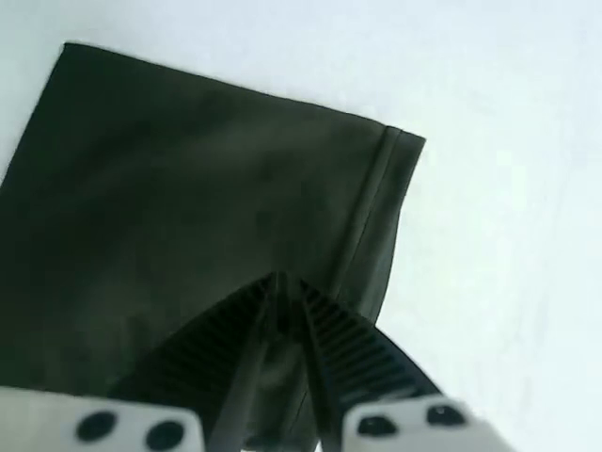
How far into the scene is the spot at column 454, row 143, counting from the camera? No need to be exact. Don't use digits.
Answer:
Twenty-one centimetres
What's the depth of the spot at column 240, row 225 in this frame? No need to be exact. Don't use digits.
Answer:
Twenty centimetres
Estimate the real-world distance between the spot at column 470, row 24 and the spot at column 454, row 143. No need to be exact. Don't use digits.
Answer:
Six centimetres
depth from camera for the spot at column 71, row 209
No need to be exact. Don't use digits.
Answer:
Twenty centimetres
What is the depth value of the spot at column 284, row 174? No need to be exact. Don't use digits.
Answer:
Twenty-one centimetres
